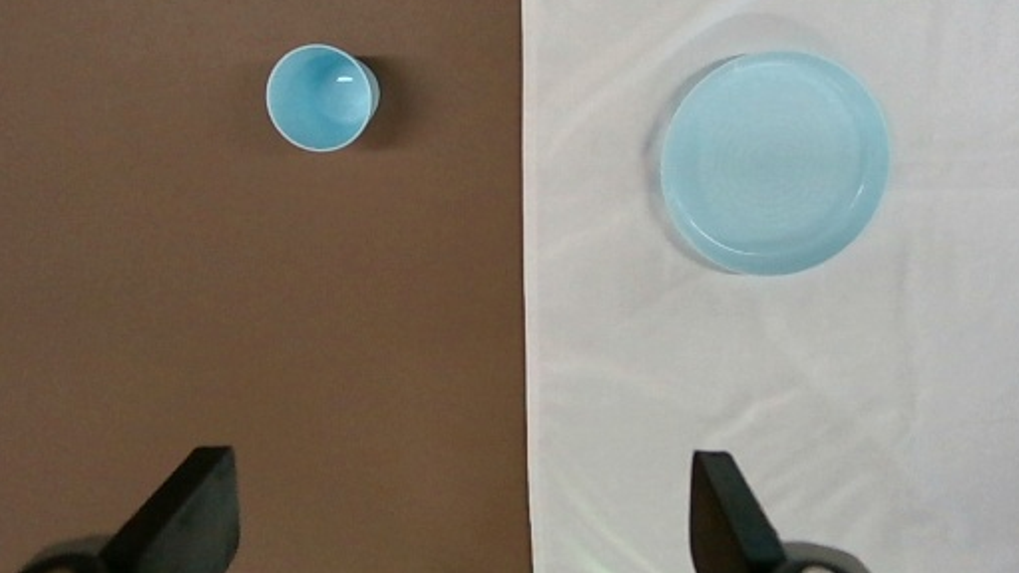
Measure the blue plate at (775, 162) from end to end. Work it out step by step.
True size ~ 18.9 cm
Edges: (657, 164), (888, 164)
Size in pixels = 888 - 657 = 231 px
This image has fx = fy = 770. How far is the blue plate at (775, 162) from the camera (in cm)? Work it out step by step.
Depth = focal length * true size / size in pixels = 770 * 18.9 / 231 = 63.0 cm
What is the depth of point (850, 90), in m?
0.62
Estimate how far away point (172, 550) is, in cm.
12.4
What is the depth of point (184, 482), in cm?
13.4
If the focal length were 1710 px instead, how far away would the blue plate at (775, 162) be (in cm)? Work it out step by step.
Depth = focal length * true size / size in pixels = 1710 * 18.9 / 231 = 139.9 cm
